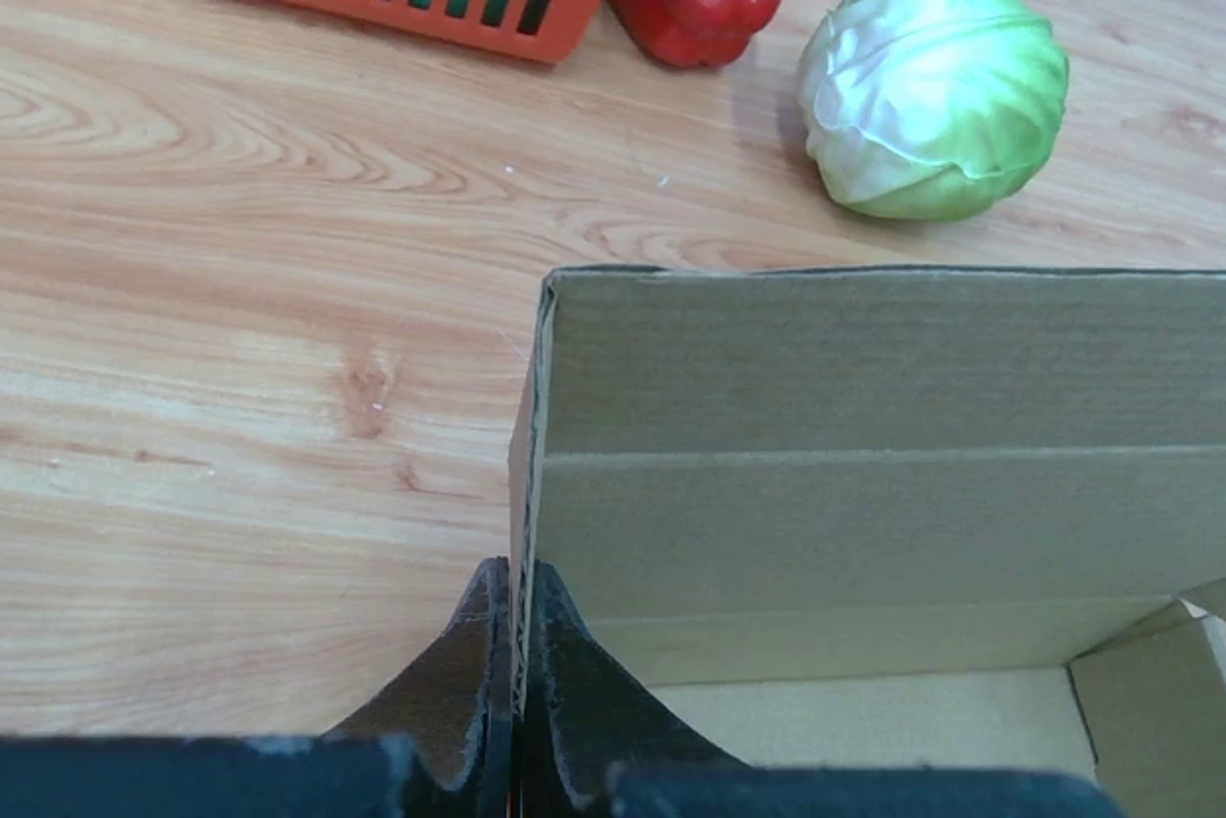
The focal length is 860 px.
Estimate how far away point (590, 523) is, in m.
0.15
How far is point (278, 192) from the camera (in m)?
0.30
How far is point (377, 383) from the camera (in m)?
0.27
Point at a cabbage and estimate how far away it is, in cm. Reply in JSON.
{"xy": [931, 77], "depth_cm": 30.2}
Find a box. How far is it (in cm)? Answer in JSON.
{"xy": [913, 497], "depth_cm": 15.5}
